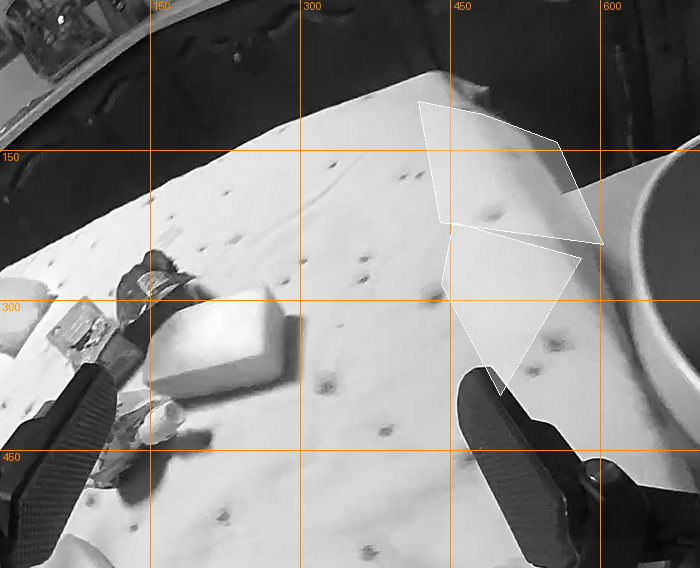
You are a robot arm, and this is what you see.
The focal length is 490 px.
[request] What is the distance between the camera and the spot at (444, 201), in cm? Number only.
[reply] 30.3
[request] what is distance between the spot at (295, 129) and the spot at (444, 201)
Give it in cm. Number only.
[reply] 22.4
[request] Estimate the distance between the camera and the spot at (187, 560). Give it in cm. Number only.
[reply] 20.1
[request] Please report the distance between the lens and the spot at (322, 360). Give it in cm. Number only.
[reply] 26.2
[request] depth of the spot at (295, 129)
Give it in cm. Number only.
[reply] 46.8
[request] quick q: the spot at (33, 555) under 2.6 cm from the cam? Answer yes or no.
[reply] no
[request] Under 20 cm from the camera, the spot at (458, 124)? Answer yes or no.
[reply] no
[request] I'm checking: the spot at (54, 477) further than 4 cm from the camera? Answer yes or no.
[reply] yes
